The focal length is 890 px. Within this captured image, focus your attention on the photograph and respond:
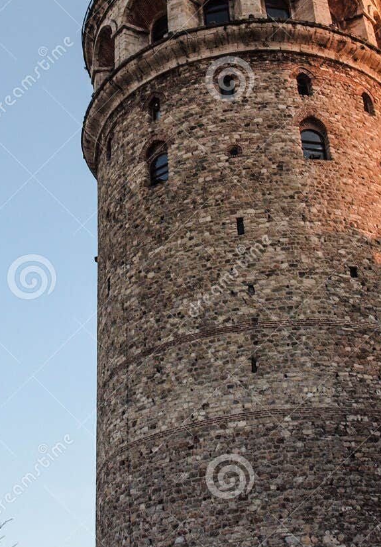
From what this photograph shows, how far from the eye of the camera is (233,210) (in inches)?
703

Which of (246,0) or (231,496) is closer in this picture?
(231,496)

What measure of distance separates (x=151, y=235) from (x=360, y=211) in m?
4.33

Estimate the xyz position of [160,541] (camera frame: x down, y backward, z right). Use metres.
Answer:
(4.62, -15.93, -0.53)

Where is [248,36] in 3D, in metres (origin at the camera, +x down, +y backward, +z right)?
(-5.29, -19.68, 1.30)

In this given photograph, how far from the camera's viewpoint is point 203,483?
15.9m

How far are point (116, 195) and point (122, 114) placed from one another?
2.16m

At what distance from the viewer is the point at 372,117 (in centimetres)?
2035

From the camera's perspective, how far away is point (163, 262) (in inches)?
718

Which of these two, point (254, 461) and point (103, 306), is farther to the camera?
point (103, 306)

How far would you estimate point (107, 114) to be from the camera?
855 inches

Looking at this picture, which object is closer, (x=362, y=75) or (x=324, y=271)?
(x=324, y=271)

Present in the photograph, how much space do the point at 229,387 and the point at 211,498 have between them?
1948 millimetres

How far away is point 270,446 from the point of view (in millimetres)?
15652

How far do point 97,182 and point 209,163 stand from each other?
500cm

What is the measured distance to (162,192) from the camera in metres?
19.0

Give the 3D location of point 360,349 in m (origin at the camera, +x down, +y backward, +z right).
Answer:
(1.36, -16.70, 3.08)

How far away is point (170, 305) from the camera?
17670 millimetres

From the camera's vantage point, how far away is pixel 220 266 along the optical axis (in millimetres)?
17416

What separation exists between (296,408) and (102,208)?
766 cm

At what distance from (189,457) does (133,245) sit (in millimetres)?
5014
